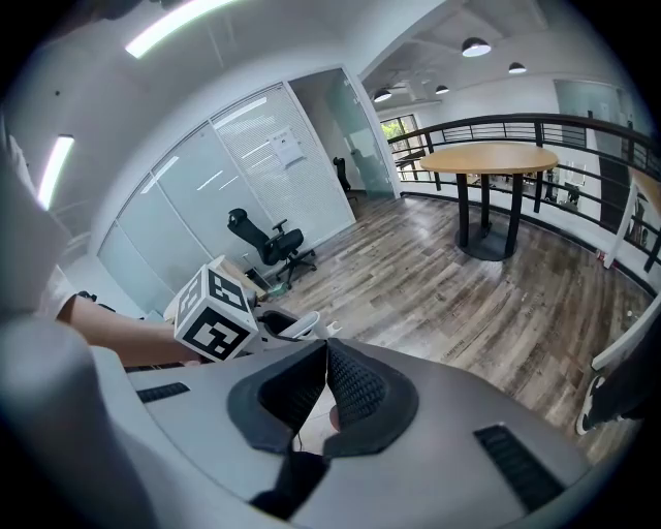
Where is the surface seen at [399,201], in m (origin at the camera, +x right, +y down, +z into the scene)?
(1.168, -0.987, 2.344)

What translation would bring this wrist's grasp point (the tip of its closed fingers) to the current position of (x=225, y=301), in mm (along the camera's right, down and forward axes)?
(-97, -13, 33)

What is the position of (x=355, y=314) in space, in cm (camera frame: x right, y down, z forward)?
(21.5, 40.9, 116.6)

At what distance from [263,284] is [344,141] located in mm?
3134

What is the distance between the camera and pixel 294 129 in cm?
168.8

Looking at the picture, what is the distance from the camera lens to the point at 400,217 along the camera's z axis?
196.3 cm

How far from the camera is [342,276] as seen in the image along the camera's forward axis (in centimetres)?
160.1

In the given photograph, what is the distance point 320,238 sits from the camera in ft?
7.888

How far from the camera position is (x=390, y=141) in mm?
2121

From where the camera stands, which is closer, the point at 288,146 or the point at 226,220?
the point at 288,146

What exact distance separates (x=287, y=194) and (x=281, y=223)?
1.365 feet

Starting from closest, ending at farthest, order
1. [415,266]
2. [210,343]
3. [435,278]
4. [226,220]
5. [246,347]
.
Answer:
[210,343] → [246,347] → [435,278] → [415,266] → [226,220]

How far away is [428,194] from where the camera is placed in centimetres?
199.2

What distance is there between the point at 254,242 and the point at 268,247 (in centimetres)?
16.9

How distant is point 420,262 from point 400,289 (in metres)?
0.331

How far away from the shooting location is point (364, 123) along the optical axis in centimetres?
197.8

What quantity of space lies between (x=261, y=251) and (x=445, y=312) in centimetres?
183.9

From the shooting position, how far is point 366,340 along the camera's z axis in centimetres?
96.9

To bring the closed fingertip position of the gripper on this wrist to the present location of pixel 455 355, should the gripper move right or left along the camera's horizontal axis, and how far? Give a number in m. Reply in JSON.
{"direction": "right", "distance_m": 0.692}

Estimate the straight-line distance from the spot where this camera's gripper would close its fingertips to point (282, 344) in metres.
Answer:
0.116

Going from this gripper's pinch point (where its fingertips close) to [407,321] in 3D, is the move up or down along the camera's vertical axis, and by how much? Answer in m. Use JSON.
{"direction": "down", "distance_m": 0.340}

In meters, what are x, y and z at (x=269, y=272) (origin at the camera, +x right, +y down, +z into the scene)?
(-0.935, 0.163, 2.379)

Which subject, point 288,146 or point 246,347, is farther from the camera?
point 288,146

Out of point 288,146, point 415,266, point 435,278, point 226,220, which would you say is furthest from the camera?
point 226,220

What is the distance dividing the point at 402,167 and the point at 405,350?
3909 millimetres

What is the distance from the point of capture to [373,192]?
3018 mm
